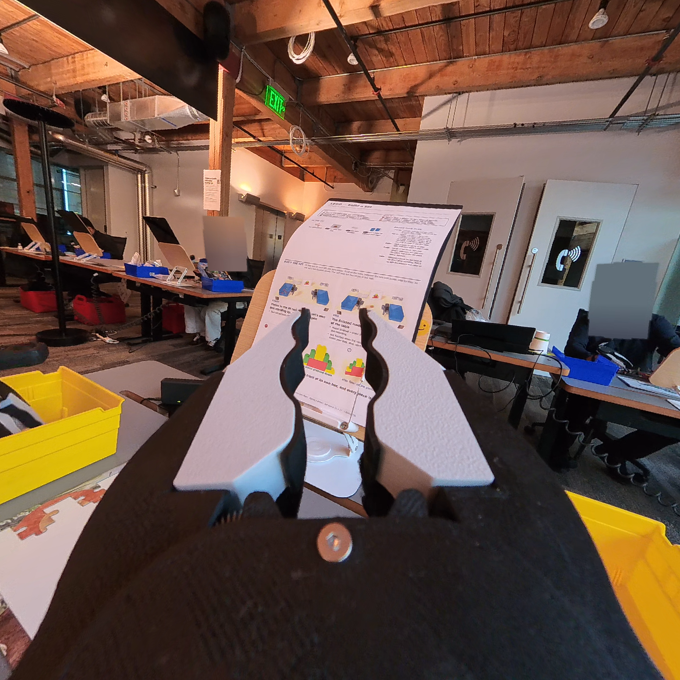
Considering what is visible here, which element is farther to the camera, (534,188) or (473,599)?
(534,188)

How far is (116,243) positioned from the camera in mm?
4267

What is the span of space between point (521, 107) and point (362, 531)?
5010 millimetres

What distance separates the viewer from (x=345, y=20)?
2.610 meters

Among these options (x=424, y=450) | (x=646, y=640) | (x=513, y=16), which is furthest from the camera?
(x=513, y=16)

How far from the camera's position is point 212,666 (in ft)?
0.128

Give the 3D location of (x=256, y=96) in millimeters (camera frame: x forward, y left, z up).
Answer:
(3597, 1022, 2991)

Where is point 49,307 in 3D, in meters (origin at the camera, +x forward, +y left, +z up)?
(3.660, 3.580, 0.405)

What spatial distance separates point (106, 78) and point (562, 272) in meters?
6.531

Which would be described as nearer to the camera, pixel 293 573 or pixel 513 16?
pixel 293 573

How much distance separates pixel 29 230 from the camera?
3.530 meters

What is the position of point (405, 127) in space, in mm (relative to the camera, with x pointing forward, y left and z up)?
(4732, -1062, 3437)

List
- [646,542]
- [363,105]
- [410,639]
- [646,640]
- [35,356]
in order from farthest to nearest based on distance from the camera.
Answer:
[363,105], [35,356], [646,542], [646,640], [410,639]

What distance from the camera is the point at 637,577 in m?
0.387

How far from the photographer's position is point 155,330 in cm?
316.0

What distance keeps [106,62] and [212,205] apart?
8.852 ft

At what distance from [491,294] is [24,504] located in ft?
14.486

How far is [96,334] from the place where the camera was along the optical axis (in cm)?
301.6

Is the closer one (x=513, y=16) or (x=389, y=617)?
(x=389, y=617)

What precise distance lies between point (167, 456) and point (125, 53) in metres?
3.643

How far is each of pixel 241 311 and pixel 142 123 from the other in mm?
3574

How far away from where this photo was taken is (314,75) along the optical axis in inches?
156.06

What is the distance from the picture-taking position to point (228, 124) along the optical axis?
10.990ft
